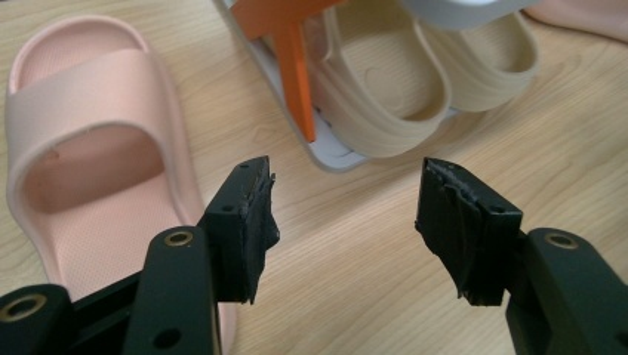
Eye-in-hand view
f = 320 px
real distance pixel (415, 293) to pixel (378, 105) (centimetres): 14.5
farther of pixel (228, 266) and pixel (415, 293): pixel (415, 293)
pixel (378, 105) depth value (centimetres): 21.9
